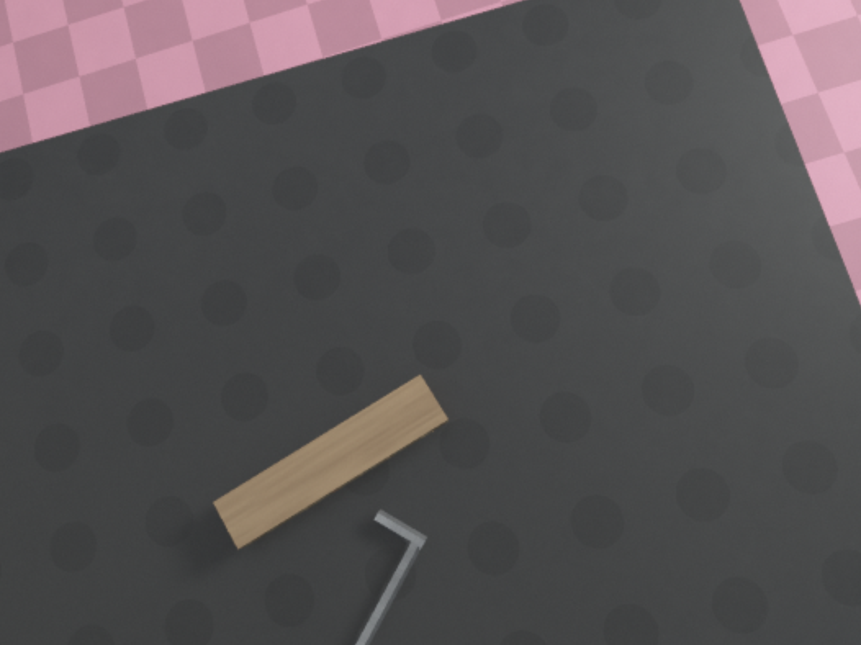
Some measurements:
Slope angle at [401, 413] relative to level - 0°
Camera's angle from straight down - 11°
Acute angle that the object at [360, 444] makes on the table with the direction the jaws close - 31°
